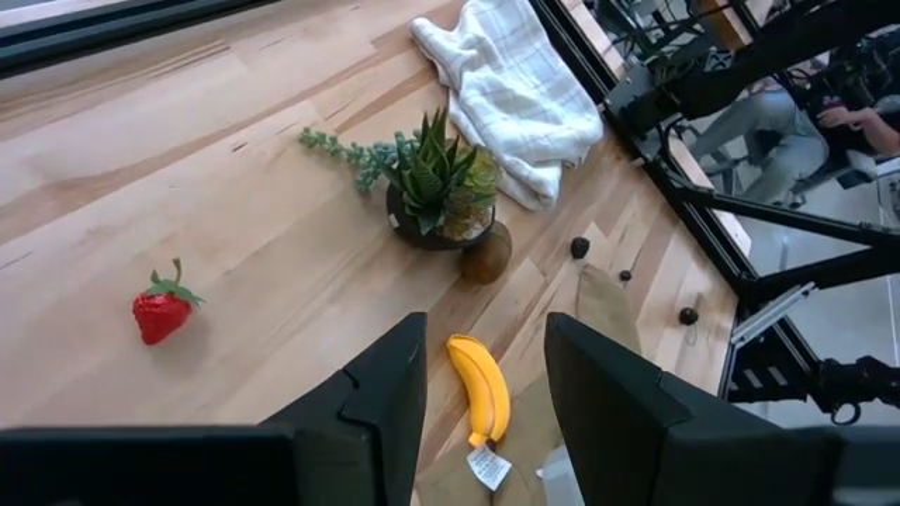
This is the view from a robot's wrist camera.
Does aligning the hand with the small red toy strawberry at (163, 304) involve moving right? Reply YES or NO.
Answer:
NO
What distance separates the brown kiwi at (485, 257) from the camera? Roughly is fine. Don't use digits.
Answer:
four hundred thirty-three millimetres
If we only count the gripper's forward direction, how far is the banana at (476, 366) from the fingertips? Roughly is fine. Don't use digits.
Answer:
two hundred fifty millimetres
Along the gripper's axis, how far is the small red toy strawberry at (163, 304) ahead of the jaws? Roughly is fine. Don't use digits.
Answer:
one hundred sixty-one millimetres
